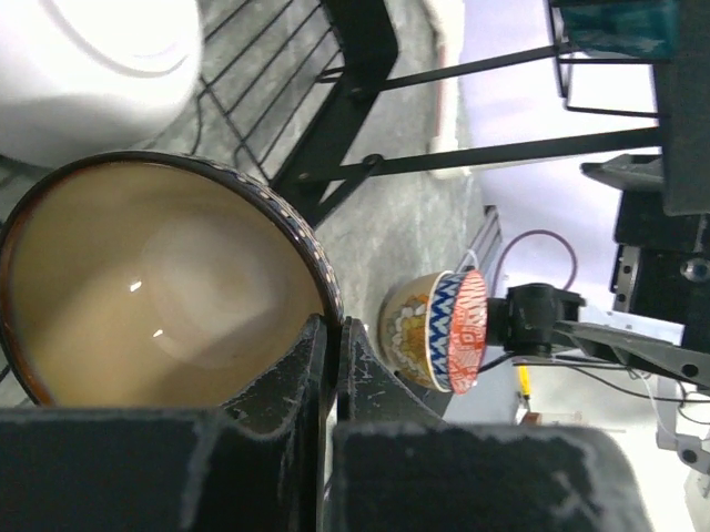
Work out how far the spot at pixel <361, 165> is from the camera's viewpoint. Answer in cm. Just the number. 25.5
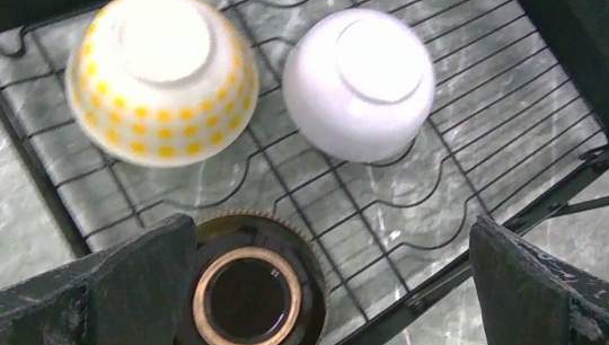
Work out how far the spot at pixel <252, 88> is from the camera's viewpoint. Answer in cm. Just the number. 33.5
